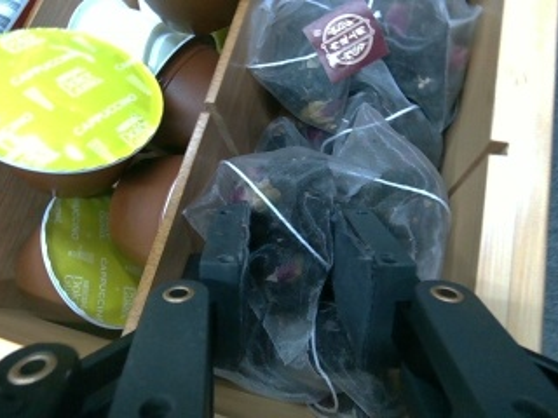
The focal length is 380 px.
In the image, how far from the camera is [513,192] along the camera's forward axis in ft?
0.269

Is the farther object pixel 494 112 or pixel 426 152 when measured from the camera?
pixel 426 152

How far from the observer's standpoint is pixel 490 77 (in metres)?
0.095

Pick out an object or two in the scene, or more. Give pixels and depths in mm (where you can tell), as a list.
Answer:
- clear mesh tea bag (325, 199)
- maroon paper tag (351, 35): 116 mm

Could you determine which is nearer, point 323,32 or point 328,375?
point 328,375

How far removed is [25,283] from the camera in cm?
11.6

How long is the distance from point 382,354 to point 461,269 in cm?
2.9

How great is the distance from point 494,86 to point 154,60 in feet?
0.354

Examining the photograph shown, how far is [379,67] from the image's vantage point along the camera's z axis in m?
0.118

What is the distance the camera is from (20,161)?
8.6 cm

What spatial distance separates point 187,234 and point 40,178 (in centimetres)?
4.4

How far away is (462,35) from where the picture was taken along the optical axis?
0.111 meters

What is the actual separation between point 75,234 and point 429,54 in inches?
4.73

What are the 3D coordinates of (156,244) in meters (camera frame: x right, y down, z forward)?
(-0.029, 0.008, 0.087)

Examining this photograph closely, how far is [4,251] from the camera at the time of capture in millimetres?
121

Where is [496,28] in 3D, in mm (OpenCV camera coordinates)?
(55, -46, 99)

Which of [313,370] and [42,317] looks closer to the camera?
[313,370]

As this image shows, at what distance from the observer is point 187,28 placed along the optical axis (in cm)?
12.4
